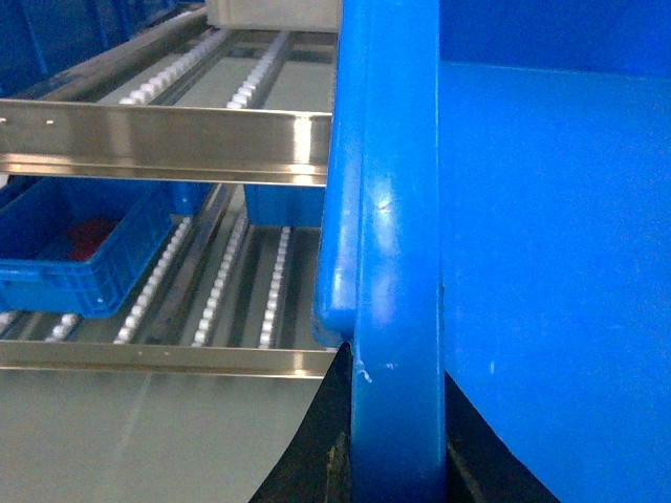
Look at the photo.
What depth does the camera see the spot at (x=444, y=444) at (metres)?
0.073 metres.
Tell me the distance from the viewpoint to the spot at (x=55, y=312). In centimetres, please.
105.3 centimetres.
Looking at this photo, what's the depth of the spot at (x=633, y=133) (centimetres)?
26.9 centimetres.
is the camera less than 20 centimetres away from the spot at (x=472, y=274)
Nope.
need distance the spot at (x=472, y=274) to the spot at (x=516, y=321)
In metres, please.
0.035 metres.
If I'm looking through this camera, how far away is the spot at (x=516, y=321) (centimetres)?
23.3 centimetres.
